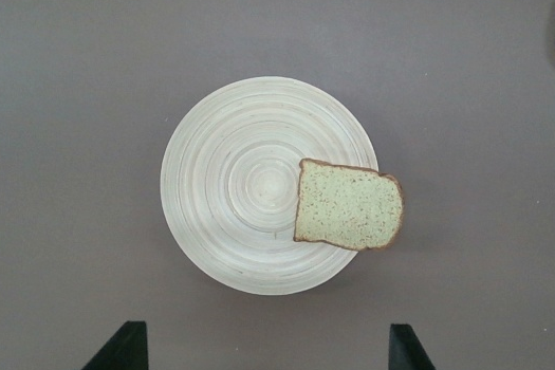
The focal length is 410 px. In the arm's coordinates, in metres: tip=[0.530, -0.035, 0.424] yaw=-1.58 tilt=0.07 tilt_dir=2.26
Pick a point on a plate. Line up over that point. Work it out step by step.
Plate: pixel (240, 183)
Spot straight below the gripper: (304, 183)
Error right in the image ≈ -0.092 m
Error up in the image ≈ -0.002 m
Image right, in the arm's axes = (cos(yaw), sin(yaw)) = (cos(-1.58), sin(-1.58)) = (-0.009, -1.000)
Image up, in the arm's axes = (-sin(yaw), cos(yaw)) = (1.000, -0.009)
Move = error right * image right + error up * image up = -0.092 * (-0.009, -1.000) + (-0.002) * (1.000, -0.009) = (-0.001, 0.092) m
Goal = tip + move = (0.530, -0.035) + (-0.001, 0.092) = (0.529, 0.057) m
Distance to move = sqrt((-0.001)^2 + 0.092^2) = 0.092 m
Lined up before the move (within 0.02 m)? 0.092 >= 0.02, so no
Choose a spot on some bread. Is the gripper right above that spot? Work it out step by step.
Bread: pixel (349, 206)
Spot straight below the gripper: (304, 183)
Error right in the image ≈ 0.058 m
Error up in the image ≈ -0.027 m
Image right, in the arm's axes = (cos(yaw), sin(yaw)) = (cos(-1.58), sin(-1.58)) = (-0.009, -1.000)
Image up, in the arm's axes = (-sin(yaw), cos(yaw)) = (1.000, -0.009)
Move = error right * image right + error up * image up = 0.058 * (-0.009, -1.000) + (-0.027) * (1.000, -0.009) = (-0.028, -0.058) m
Goal = tip + move = (0.530, -0.035) + (-0.028, -0.058) = (0.502, -0.093) m
Distance to move = sqrt((-0.028)^2 + (-0.058)^2) = 0.064 m
Lined up (within 0.02 m)? 0.064 >= 0.02, so no
